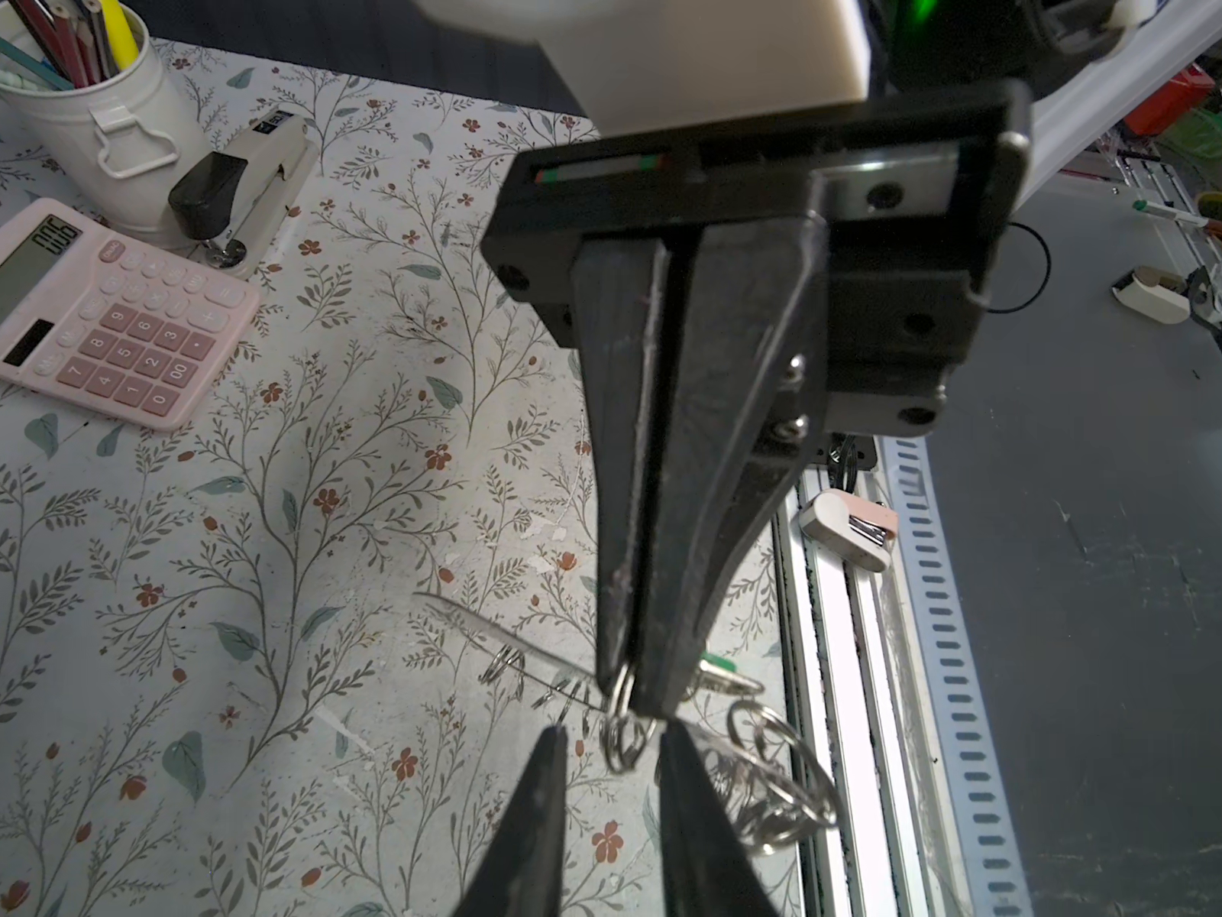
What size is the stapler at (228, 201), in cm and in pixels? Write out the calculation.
True size ≈ 14.0 cm
Edges: (195, 259), (282, 109)
Size in the image = √((282 - 195)² + (259 - 109)²) = 173 px
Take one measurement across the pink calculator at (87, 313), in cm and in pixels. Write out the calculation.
True size ≈ 11.7 cm
Edges: (52, 395), (121, 235)
Size in the image = √((121 - 52)² + (395 - 235)²) = 174 px
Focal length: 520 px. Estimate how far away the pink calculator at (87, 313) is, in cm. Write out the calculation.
Depth = focal length · true size / size in the image = 520 · 11.7 / 174 = 35.0 cm
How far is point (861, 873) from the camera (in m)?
0.307
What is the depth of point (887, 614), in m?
0.371
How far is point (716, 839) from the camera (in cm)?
6.7
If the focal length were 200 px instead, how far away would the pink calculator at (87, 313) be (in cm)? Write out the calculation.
Depth = focal length · true size / size in the image = 200 · 11.7 / 174 = 13.4 cm
